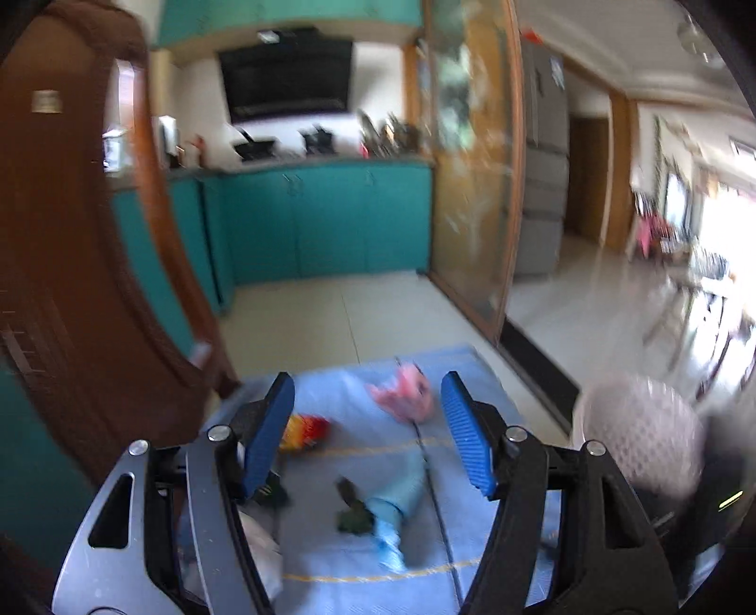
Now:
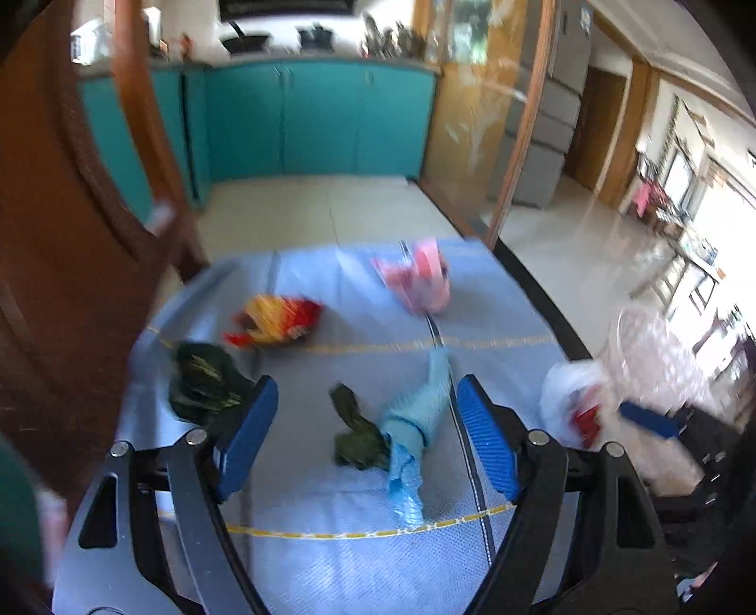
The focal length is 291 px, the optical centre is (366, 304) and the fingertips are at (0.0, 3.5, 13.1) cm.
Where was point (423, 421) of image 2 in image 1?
[401, 503]
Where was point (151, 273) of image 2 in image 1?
[198, 398]
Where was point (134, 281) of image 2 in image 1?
[188, 405]
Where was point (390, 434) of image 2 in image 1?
[374, 510]
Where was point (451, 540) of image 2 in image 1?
[426, 585]
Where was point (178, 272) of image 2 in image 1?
[218, 393]
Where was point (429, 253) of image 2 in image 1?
[409, 377]
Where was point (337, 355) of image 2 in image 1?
[341, 457]
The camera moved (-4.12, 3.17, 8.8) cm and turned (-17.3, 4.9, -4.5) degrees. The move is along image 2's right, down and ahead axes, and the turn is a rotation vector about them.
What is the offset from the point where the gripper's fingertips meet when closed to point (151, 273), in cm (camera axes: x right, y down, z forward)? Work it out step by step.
Same point in image 1: (198, 398)
Lens distortion: too large to triangulate
Depth by eye ≈ 19.1 cm
Right of the camera ≈ -17.7 cm
Down from the camera ≈ -2.5 cm
From the fingertips = (right, down, depth) - fingertips = (-17.7, -2.5, 19.1) - (0.0, 3.5, 13.1) = (-17.7, -6.0, 6.0) cm
Between the fingers? no
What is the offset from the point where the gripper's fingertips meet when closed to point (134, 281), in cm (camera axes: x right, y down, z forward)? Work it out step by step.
Same point in image 1: (188, 405)
Lens distortion: too large to triangulate
Depth by eye ≈ 16.8 cm
Right of the camera ≈ -17.6 cm
Down from the camera ≈ -1.7 cm
From the fingertips = (right, down, depth) - fingertips = (-17.6, -1.7, 16.8) - (0.0, 3.5, 13.1) = (-17.6, -5.2, 3.7) cm
Between the fingers? no
